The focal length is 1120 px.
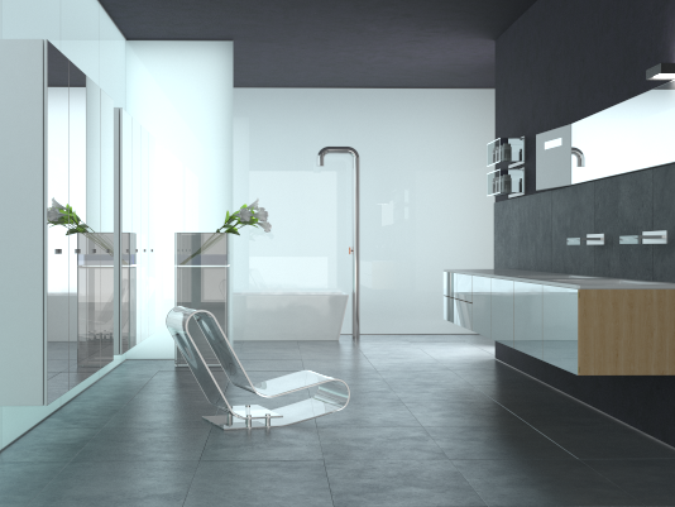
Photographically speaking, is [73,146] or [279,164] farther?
[279,164]

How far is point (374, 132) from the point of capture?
17.2 metres

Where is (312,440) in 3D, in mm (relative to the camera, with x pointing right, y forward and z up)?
(-169, 7635, -1274)

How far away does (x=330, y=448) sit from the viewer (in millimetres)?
7351

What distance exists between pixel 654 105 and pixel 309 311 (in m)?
8.86

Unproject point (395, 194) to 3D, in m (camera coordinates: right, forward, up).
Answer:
(0.88, 17.19, 0.91)

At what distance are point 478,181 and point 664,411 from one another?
32.6ft

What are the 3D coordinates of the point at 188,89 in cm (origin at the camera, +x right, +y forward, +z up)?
(-176, 1320, 194)

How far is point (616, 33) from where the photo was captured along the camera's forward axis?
8629 mm

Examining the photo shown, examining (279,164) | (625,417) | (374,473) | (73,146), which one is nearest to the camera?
(374,473)

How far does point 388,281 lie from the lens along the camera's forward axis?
1720 cm

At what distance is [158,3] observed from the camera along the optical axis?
1125 centimetres

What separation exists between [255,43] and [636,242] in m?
7.12

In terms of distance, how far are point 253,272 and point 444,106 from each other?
12.7 feet

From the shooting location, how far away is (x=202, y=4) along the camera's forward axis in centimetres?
1132

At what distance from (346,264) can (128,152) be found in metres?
7.16

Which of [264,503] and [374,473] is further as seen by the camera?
[374,473]

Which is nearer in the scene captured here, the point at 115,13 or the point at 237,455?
the point at 237,455

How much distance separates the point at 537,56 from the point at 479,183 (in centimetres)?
613

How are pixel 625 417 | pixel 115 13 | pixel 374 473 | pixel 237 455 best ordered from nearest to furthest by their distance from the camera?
1. pixel 374 473
2. pixel 237 455
3. pixel 625 417
4. pixel 115 13

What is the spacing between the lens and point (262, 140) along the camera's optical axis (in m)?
17.1

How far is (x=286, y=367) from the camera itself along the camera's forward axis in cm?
1238

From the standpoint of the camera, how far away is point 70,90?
7.46 metres
